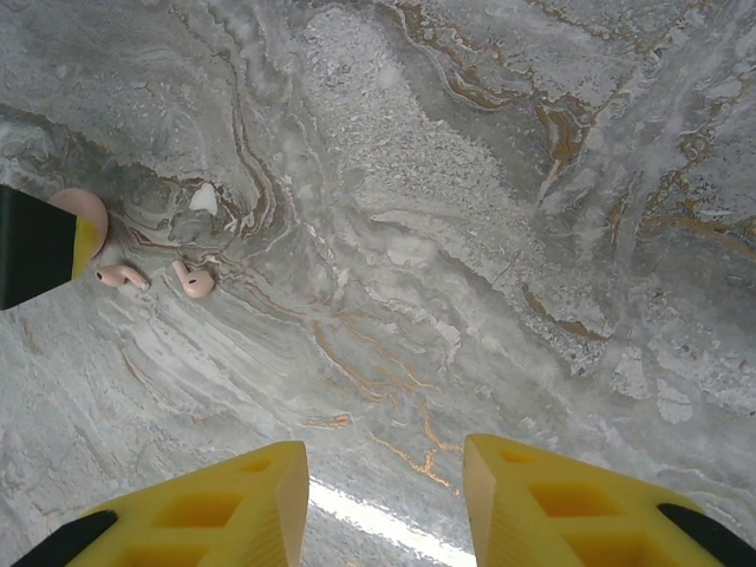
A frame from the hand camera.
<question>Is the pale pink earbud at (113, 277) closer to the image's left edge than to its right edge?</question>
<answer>Yes.</answer>
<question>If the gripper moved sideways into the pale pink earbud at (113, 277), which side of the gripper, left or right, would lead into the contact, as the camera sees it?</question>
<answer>Left.</answer>
